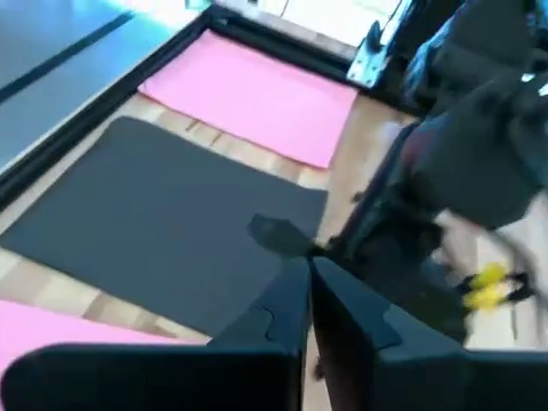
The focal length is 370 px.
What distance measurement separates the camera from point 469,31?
0.272 metres

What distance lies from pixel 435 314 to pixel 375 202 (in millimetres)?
86

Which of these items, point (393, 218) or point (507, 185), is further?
point (393, 218)

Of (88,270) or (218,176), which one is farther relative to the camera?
(218,176)

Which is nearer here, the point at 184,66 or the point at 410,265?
the point at 410,265

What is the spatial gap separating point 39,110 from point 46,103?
2.06 inches

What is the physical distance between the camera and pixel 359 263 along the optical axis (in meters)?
0.263

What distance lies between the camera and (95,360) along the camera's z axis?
0.034m

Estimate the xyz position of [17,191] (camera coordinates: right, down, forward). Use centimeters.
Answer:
(-27.8, -1.5, 39.0)

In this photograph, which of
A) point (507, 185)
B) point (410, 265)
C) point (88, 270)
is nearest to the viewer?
point (507, 185)

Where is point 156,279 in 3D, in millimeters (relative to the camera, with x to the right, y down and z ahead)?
(-120, 76, 375)

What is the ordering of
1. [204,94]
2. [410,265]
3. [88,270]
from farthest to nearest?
[204,94] > [88,270] > [410,265]

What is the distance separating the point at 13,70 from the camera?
67.80 inches

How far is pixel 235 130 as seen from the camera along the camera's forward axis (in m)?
0.547

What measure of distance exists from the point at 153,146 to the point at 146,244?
5.96 inches

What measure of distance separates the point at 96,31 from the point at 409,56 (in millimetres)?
1981

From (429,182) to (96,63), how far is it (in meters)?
1.956

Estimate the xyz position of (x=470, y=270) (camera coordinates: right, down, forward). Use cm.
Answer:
(26.3, 8.7, 49.8)

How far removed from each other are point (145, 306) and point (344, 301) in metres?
0.324

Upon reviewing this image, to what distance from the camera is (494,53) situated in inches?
10.62

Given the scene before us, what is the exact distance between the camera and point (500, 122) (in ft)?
0.637

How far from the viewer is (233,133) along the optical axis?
54.2 cm

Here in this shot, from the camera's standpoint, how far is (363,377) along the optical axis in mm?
59
